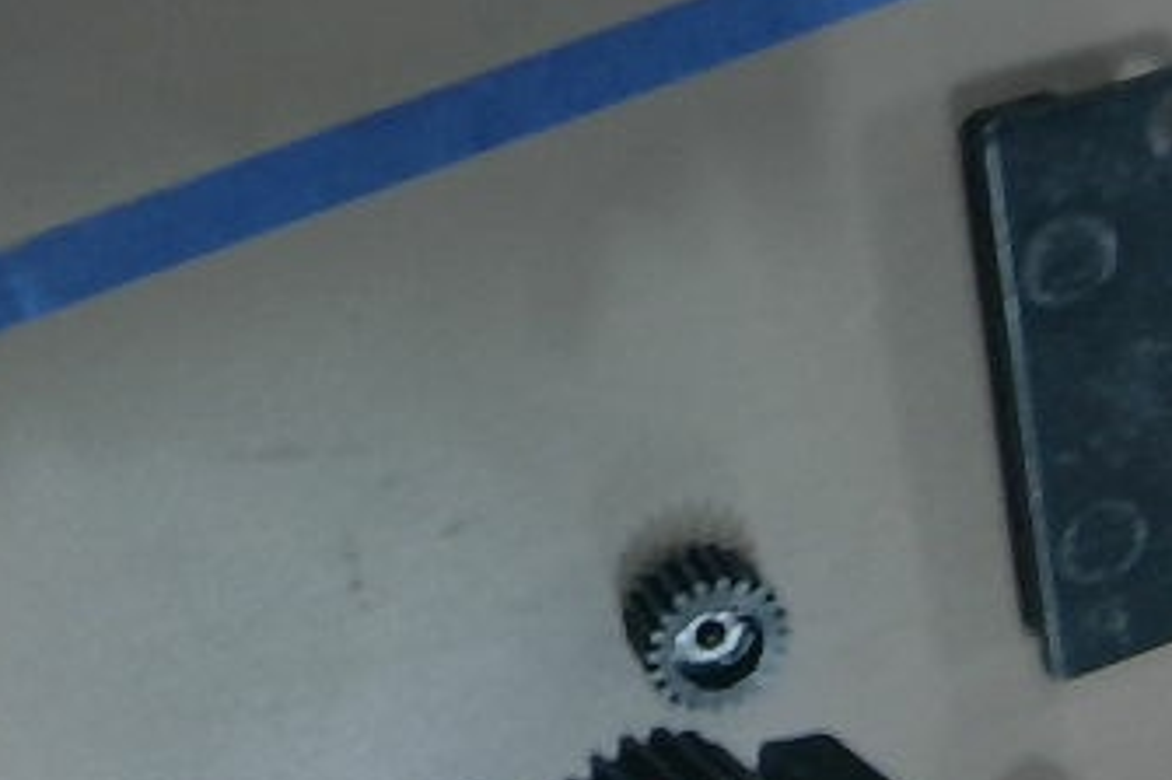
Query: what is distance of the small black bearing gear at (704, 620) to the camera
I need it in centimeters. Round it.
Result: Approx. 23 centimeters
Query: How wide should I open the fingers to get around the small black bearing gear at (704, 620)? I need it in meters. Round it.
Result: Approx. 0.02 meters
